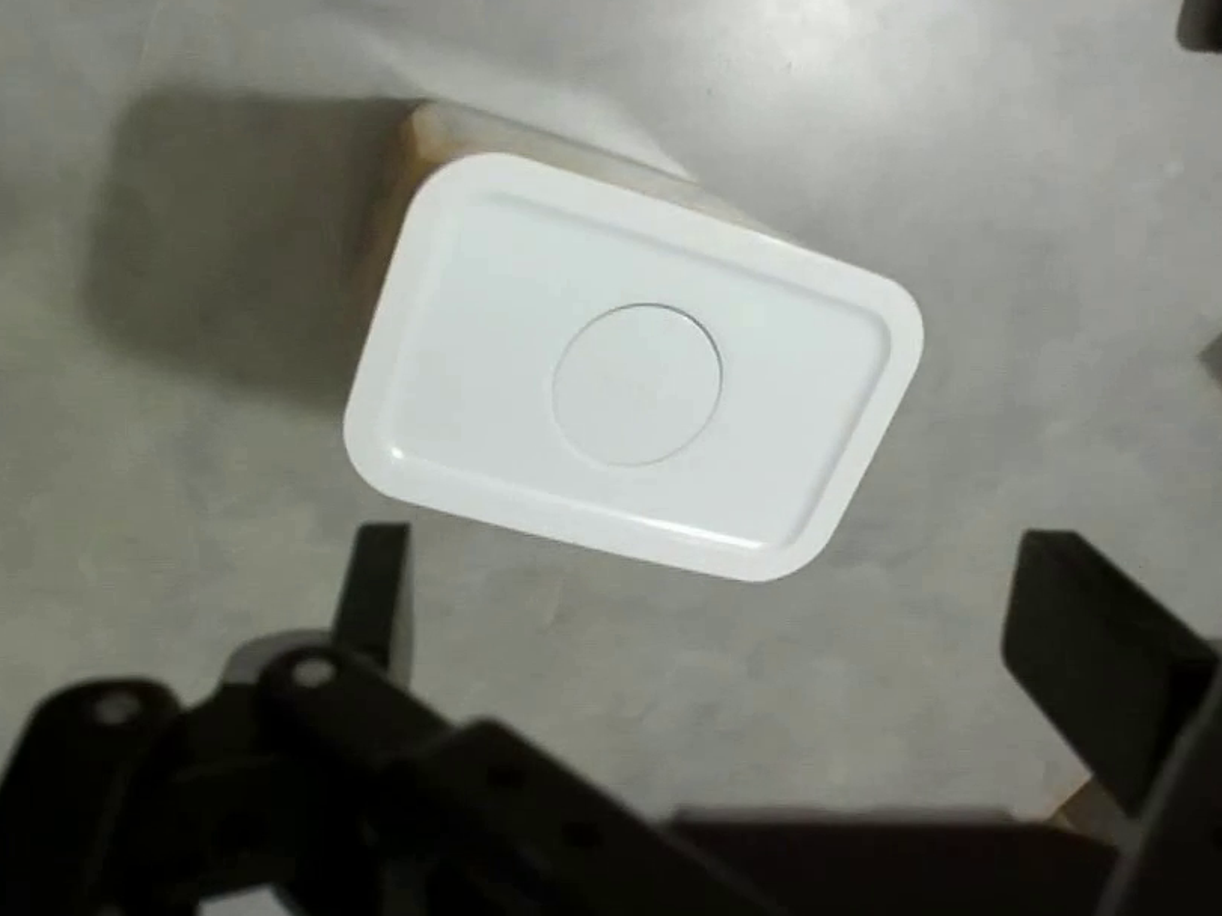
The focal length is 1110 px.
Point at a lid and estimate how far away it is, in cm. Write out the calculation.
Pixel: (638, 384)
Endpoints: (581, 544), (685, 209)
Apparent span = sqrt((685 - 581)**2 + (544 - 209)**2) = 351 px
Actual span ~ 10.6 cm
Depth = focal length * actual span / apparent span = 1110 * 10.6 / 351 = 33.5 cm
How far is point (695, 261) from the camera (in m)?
0.307
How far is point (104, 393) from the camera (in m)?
0.465
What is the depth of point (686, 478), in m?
0.338
